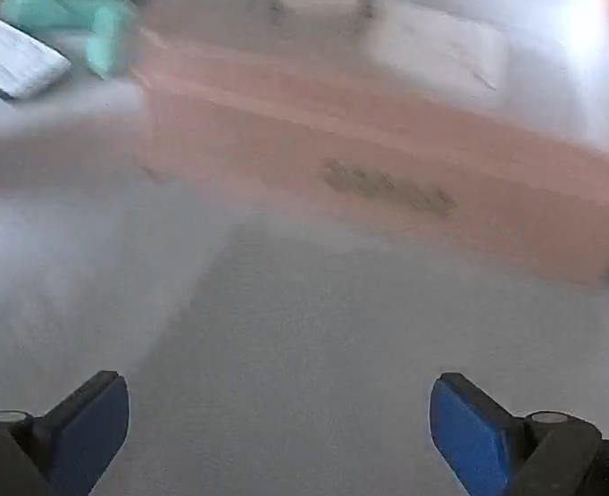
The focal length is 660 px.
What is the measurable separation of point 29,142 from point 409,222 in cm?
16.5

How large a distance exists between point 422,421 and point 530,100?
196 mm

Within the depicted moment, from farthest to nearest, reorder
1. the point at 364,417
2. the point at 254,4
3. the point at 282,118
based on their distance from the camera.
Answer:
the point at 254,4 > the point at 282,118 > the point at 364,417

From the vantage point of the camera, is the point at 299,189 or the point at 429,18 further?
the point at 429,18

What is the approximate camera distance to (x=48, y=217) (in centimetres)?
24.4

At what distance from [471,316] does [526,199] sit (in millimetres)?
47

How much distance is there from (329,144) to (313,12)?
132 mm

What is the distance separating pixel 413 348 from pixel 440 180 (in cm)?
6.0

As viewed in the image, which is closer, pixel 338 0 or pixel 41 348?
pixel 41 348

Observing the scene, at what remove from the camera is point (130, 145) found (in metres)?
0.28

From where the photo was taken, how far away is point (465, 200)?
0.24 metres

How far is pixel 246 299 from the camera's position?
231 millimetres

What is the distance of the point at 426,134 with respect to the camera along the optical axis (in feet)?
0.73

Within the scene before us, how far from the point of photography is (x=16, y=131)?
27.5 cm

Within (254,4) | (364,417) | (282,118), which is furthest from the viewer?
(254,4)

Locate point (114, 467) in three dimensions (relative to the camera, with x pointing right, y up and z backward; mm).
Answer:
(-55, -65, -184)

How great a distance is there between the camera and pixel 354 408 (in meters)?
0.21

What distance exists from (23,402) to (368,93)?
15.0 cm

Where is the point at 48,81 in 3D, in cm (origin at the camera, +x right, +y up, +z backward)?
(-12.5, 8.1, -30.3)

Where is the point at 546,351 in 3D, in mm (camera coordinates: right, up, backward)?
(88, -38, -231)

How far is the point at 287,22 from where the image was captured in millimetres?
336

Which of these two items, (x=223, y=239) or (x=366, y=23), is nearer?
(x=223, y=239)

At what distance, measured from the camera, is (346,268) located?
247mm
